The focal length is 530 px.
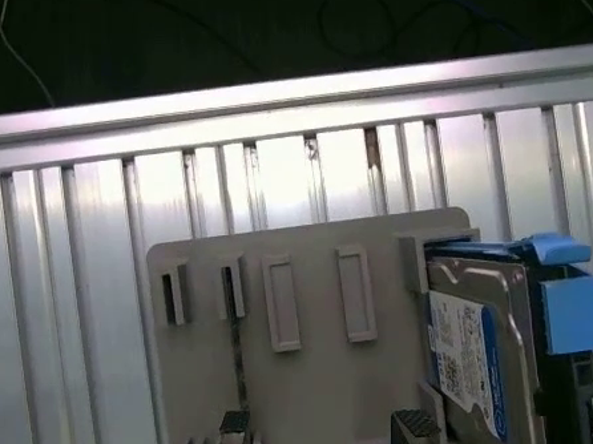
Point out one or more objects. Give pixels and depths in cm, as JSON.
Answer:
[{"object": "fixture", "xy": [305, 386], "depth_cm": 33.3}, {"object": "disk", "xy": [474, 351], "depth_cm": 24.7}]

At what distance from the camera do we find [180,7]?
46.59 inches

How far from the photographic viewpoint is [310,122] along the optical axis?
0.349 m

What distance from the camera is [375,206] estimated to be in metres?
0.348

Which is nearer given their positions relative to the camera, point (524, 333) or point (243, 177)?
point (524, 333)

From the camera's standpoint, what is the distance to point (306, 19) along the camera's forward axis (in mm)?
1190

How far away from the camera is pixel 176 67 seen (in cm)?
118.1

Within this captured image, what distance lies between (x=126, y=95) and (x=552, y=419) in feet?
3.780

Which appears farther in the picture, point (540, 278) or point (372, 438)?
point (372, 438)

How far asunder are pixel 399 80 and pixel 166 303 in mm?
206

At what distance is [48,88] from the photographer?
3.844 feet

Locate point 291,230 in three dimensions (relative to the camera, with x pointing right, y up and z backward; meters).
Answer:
(-0.003, -0.006, -0.336)

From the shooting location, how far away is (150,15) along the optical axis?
1182 millimetres

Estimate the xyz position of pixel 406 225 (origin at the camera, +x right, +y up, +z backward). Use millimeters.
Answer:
(70, -2, -340)

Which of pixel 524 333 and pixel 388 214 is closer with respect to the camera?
pixel 524 333

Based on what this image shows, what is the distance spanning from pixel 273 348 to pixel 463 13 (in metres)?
1.101

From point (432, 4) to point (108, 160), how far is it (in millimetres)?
1059

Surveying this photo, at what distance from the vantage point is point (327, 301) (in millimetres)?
334
